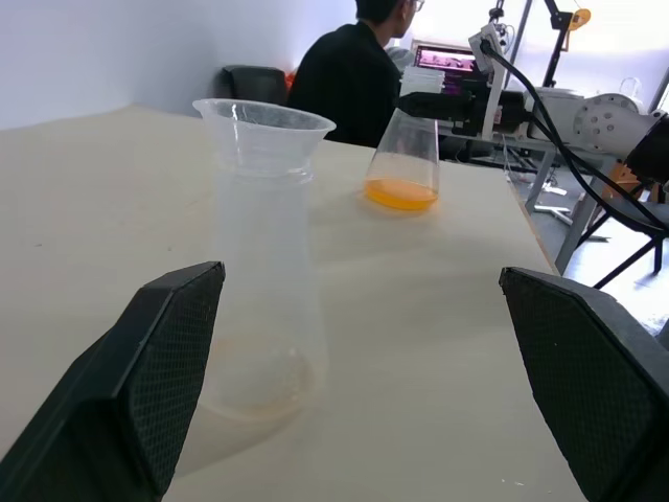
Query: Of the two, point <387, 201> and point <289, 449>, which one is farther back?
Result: Point <387, 201>.
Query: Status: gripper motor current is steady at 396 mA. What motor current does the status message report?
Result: 396 mA
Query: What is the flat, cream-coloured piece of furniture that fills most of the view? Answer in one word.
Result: Table
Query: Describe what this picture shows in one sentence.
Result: A tall translucent plastic container stands on a pale table between two black gripper fingers, while another robot arm is by a flask of orange liquid and a person in dark clothes sits in the background.
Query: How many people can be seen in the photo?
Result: There is one person in the photo.
